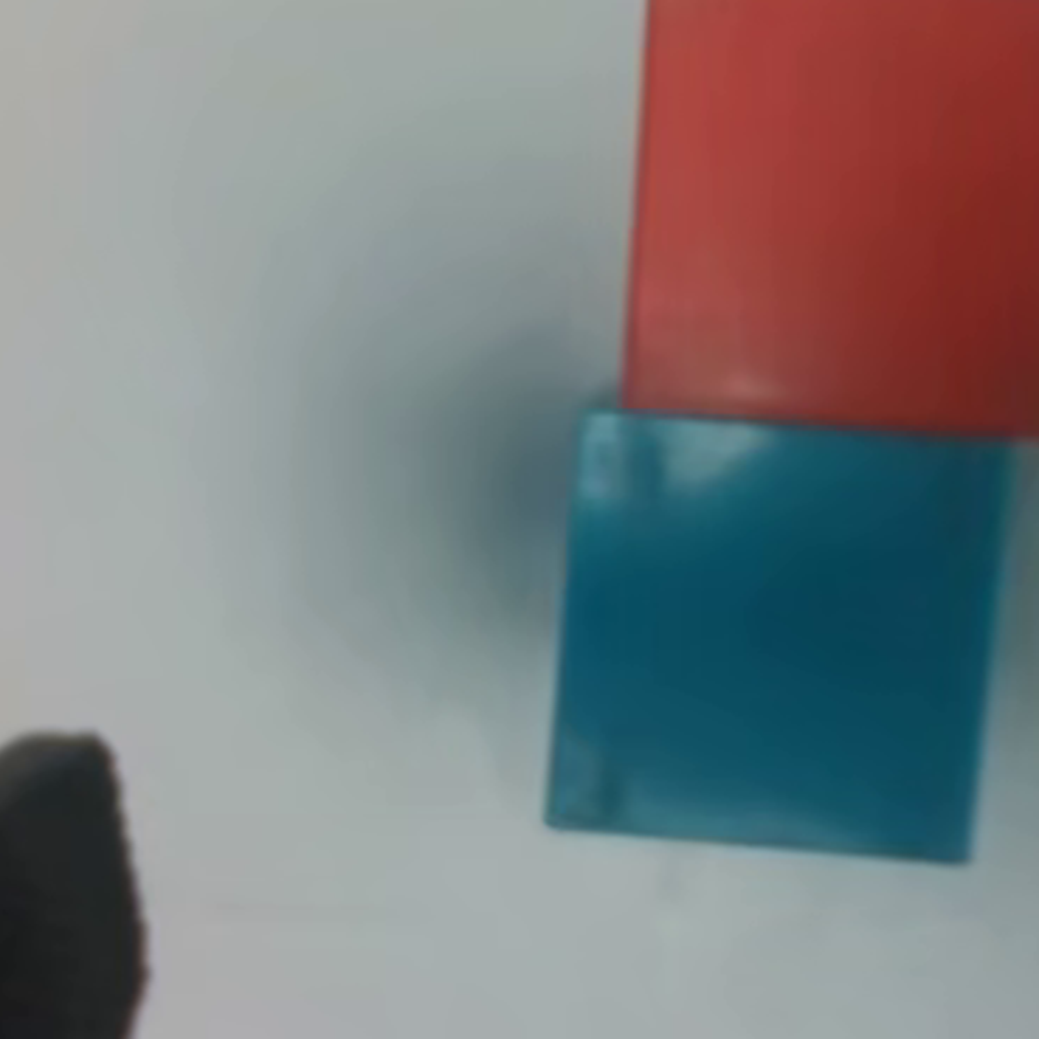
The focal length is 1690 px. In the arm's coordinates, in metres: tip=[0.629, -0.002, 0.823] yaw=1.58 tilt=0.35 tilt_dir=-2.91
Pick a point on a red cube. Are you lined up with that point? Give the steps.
Red cube: at (860, 192)
Where the gripper would land: (833, 599)
Gap right in the image ≈ 0.003 m
Gap up in the image ≈ 0.046 m
Image right, in the arm's axes = (cos(yaw), sin(yaw)) = (cos(1.58), sin(1.58)) = (-0.009, 1.000)
Image up, in the arm's axes = (-sin(yaw), cos(yaw)) = (-1.000, -0.009)
Move = gap right × image right + gap up × image up = 0.003 × (-0.009, 1.000) + 0.046 × (-1.000, -0.009) = (-0.046, 0.003) m
Goal = tip + move = (0.629, -0.002) + (-0.046, 0.003) = (0.583, 0.001) m
Distance to move = √((-0.046)² + 0.003²) = 0.046 m
Lined up (within 0.02 m)? 0.046 ≥ 0.02, so no
